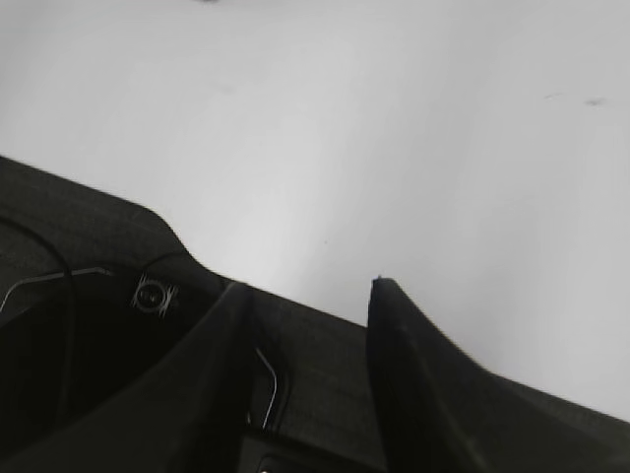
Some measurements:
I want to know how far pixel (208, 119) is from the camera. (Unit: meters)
It's 0.315 m away.
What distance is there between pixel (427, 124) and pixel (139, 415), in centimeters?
That's roughly 27.4 cm.
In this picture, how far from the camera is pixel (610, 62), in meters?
Approximately 0.309 m.
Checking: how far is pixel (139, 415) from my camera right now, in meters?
Somewhere near 0.066 m.
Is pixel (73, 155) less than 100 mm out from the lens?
No.
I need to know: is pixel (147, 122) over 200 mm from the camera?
Yes.
